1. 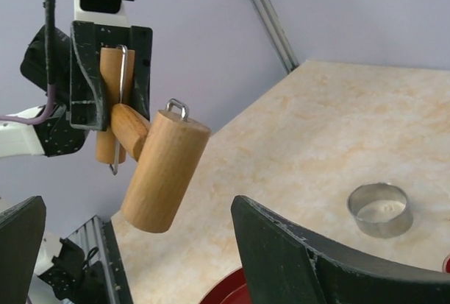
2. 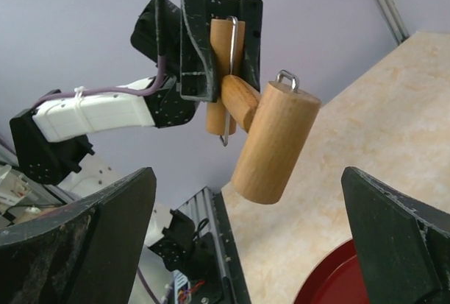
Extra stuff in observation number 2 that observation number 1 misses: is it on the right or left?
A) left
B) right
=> A)
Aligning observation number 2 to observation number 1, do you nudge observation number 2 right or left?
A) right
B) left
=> B)
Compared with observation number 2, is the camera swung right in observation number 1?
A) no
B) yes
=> B)
